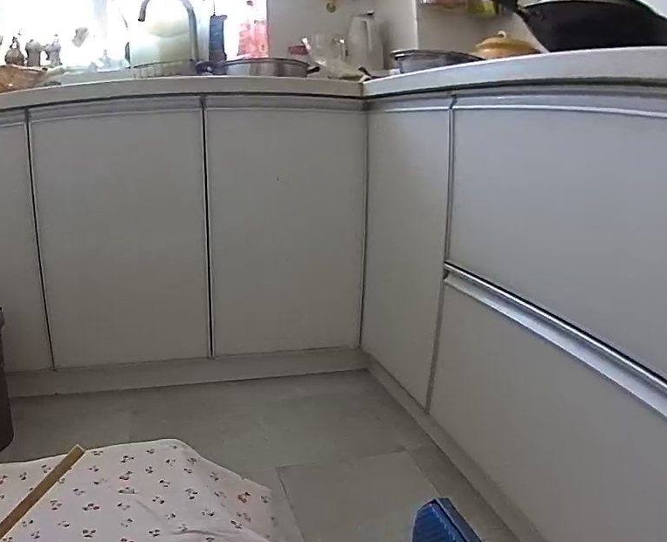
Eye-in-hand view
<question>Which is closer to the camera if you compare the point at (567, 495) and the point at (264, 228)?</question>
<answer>The point at (567, 495).</answer>
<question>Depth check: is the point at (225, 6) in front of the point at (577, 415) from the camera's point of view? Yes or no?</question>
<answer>No.</answer>
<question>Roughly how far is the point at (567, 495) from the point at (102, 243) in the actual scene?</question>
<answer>107.2 centimetres.</answer>
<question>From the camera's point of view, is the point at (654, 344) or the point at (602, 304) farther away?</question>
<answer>The point at (602, 304).</answer>
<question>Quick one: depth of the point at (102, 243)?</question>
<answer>116.2 centimetres.</answer>
